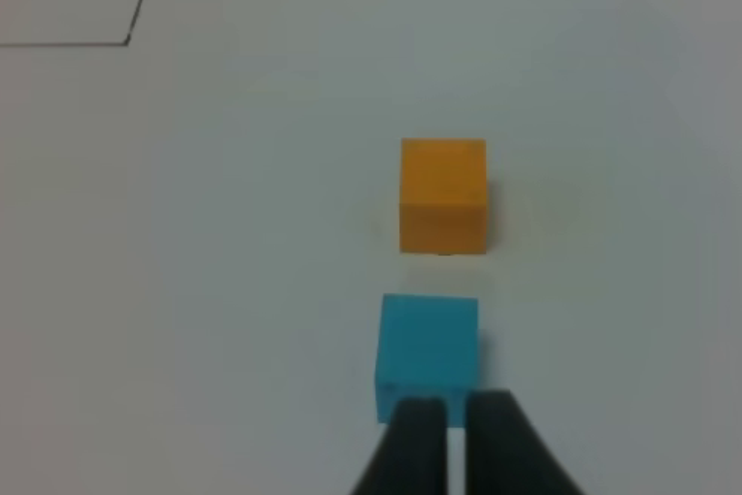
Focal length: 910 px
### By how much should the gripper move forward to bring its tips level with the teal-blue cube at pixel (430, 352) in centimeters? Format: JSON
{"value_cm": 21.9}

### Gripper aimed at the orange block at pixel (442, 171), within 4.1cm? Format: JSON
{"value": false}

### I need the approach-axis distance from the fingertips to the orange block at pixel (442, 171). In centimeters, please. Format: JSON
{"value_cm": 30.0}

